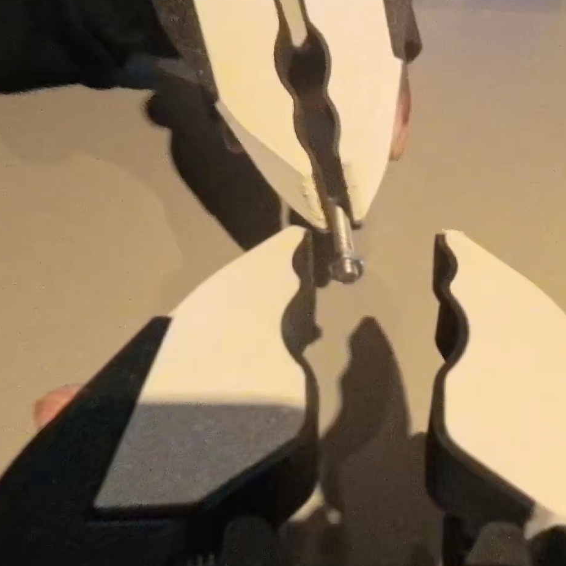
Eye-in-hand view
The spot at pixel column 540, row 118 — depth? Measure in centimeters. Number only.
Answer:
30.3
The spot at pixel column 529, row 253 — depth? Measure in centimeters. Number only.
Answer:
23.9
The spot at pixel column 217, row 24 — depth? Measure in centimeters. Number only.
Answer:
17.0
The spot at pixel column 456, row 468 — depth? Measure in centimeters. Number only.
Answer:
6.7
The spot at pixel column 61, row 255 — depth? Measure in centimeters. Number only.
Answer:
24.0
